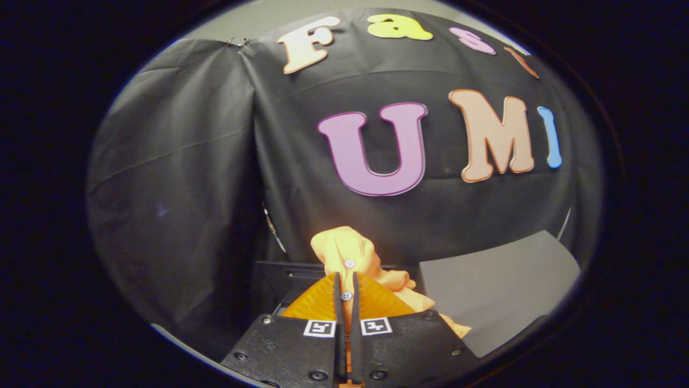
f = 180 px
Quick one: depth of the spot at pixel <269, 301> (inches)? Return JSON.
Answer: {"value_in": 18.8}
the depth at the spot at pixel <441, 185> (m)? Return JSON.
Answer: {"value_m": 0.459}
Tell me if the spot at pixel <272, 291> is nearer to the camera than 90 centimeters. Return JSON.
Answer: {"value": true}
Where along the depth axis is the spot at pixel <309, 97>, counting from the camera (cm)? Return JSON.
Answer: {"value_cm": 44.6}
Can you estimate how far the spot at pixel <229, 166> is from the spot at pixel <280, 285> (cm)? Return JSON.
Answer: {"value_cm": 39.0}
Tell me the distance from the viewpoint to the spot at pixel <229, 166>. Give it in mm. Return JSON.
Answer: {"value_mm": 387}
